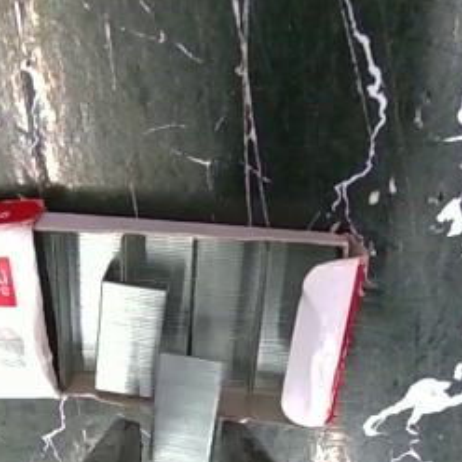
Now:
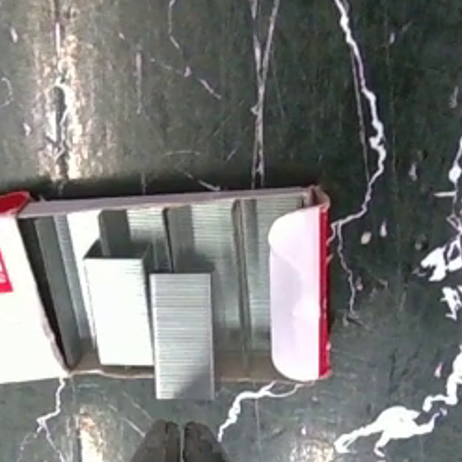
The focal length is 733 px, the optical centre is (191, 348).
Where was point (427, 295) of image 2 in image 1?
[447, 252]
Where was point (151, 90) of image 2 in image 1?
[125, 62]
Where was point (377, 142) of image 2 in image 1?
[376, 90]
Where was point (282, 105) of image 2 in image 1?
[268, 61]
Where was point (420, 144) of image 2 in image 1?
[422, 86]
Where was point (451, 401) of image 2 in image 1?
out of view
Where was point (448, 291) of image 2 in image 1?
out of view
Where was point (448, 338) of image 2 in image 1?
out of view
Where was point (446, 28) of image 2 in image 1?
out of view
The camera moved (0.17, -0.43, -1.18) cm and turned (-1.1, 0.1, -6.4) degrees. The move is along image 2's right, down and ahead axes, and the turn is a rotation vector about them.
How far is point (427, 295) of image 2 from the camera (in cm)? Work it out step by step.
Match in image 1: (447, 252)
Lens distortion: small
Corrected for the turn = (447, 252) rotated by (1.1, -0.1, 6.4) degrees = (456, 267)
Disparity in x = 456 - 427 = 29 px
Pixels from centre = 456 - 191 = 265 px
Depth = (focal length · move right - pixels from centre · move ahead) / disparity = (733 · 0.17 - 265 · (-1.18)) / 29 = (124.61 - (-312.7)) / 29 = 437.31 / 29 = 15.1 cm
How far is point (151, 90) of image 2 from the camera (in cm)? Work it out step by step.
Match in image 1: (125, 62)
Lens distortion: small
Corrected for the turn = (125, 62) rotated by (1.1, -0.1, 6.4) degrees = (157, 40)
Disparity in y = 40 - 90 = -50 px
Pixels from centre = 40 - 348 = -308 px
Depth = (focal length · move down - pixels from centre · move ahead) / disparity = (733 · (-0.43) - (-308) · (-1.18)) / (-50) = (-315.19 - 363.44) / (-50) = -678.63 / (-50) = 13.6 cm
